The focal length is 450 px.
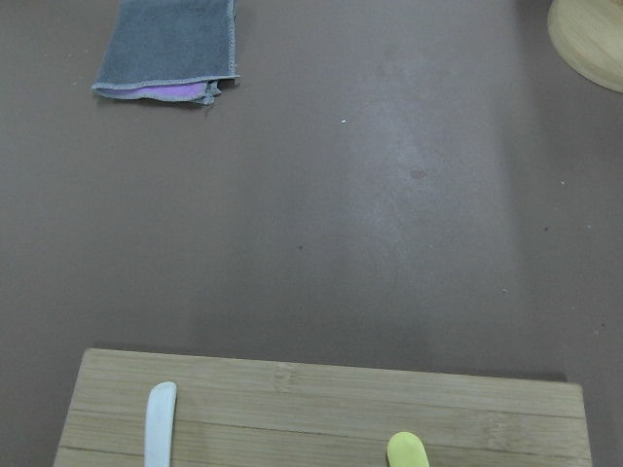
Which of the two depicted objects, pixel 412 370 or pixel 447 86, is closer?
pixel 412 370

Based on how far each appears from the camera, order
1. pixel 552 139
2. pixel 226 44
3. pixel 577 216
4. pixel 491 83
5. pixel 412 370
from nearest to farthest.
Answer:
pixel 412 370 → pixel 577 216 → pixel 552 139 → pixel 491 83 → pixel 226 44

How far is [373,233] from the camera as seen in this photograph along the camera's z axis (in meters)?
0.348

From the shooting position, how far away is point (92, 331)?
1.107ft

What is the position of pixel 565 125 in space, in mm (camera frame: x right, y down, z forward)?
(208, -88, 371)

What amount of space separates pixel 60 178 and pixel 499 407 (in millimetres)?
388

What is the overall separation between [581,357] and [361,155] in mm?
217

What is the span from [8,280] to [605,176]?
48.0 cm

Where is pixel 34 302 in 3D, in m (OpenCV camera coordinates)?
(-0.217, 0.055, 0.351)

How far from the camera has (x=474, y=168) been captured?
0.363 metres

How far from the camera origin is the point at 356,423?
0.279m

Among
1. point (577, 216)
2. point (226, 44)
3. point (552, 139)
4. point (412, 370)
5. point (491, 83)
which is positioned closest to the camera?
point (412, 370)

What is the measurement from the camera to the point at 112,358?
310 millimetres

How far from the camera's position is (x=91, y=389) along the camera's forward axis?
0.303 metres

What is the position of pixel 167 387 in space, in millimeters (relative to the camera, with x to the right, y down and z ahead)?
(-93, 100, 290)

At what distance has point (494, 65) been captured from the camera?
401 mm

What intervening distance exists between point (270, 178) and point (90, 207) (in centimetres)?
15.4

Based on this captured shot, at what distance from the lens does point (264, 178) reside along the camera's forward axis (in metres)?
0.376

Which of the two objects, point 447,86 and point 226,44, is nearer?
point 447,86

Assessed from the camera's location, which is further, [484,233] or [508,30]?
[508,30]

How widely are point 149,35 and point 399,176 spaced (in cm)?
28.3

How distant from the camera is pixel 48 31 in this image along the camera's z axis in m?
0.470

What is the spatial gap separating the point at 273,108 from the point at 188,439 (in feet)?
0.898
